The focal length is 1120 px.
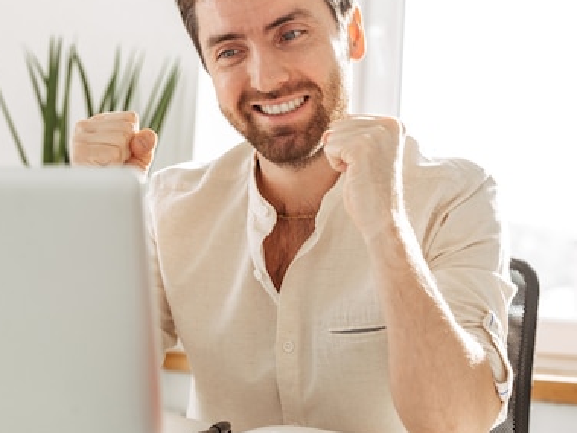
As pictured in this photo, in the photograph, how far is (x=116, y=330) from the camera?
2.52ft

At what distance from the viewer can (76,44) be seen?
297cm

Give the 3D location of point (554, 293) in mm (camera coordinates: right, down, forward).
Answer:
(604, 174, 2527)

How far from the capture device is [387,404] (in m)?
1.64

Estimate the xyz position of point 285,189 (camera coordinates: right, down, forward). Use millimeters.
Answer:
(-5, -44, 1857)

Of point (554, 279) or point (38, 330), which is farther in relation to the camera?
point (554, 279)

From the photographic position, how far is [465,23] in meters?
2.73

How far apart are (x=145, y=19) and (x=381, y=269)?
1.59 metres

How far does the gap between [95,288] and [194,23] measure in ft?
3.92

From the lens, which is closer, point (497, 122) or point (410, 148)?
point (410, 148)

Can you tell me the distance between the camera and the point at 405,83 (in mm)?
2803

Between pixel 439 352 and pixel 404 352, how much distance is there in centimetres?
5

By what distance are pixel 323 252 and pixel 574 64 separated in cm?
113

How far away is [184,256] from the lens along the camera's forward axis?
6.07 feet

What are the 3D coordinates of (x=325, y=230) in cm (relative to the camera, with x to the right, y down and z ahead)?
(6, 2, 171)

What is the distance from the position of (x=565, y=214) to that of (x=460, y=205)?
94 centimetres

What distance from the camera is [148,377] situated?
772mm

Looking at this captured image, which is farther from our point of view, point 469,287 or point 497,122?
point 497,122

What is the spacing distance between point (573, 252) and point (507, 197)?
0.20 metres

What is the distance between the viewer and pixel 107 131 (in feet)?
5.67

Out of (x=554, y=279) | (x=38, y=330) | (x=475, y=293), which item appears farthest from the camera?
(x=554, y=279)

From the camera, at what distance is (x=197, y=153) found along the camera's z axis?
2.70 m

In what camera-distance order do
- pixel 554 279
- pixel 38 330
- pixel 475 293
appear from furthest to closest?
pixel 554 279, pixel 475 293, pixel 38 330
